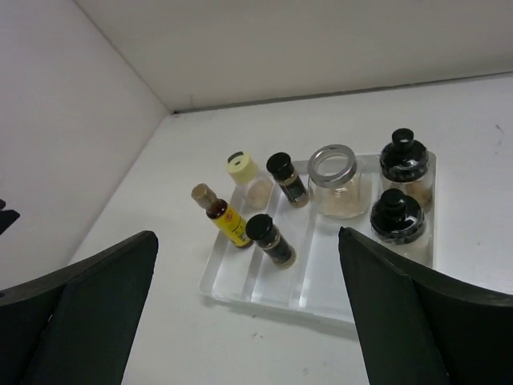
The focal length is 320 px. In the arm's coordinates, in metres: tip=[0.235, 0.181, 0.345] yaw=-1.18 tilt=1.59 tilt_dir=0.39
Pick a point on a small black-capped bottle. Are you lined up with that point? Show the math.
Small black-capped bottle: pixel (260, 230)
Where the gripper would land if lowered vertically: (367, 373)
Error right in the picture ≈ -0.085 m
Error up in the picture ≈ 0.158 m
Picture right, in the arm's axes = (cos(yaw), sin(yaw)) = (cos(-1.18), sin(-1.18)) = (0.381, -0.925)
Picture up, in the arm's axes = (-sin(yaw), cos(yaw)) = (0.925, 0.381)
Move = error right * picture right + error up * picture up = -0.085 * (0.381, -0.925) + 0.158 * (0.925, 0.381) = (0.114, 0.139) m
Goal = tip + move = (0.235, 0.181) + (0.114, 0.139) = (0.349, 0.320) m
Length of the move = sqrt(0.114^2 + 0.139^2) = 0.180 m
Lined up (within 0.02 m)? 0.180 >= 0.02, so no
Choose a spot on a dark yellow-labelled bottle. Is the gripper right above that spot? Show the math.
Dark yellow-labelled bottle: pixel (221, 212)
Where the gripper would land if lowered vertically: (367, 373)
Error right in the picture ≈ -0.150 m
Error up in the picture ≈ 0.210 m
Picture right, in the arm's axes = (cos(yaw), sin(yaw)) = (cos(-1.18), sin(-1.18)) = (0.381, -0.925)
Picture up, in the arm's axes = (-sin(yaw), cos(yaw)) = (0.925, 0.381)
Move = error right * picture right + error up * picture up = -0.150 * (0.381, -0.925) + 0.210 * (0.925, 0.381) = (0.137, 0.219) m
Goal = tip + move = (0.235, 0.181) + (0.137, 0.219) = (0.372, 0.400) m
Length of the move = sqrt(0.137^2 + 0.219^2) = 0.258 m
Lined up (within 0.02 m)? 0.258 >= 0.02, so no
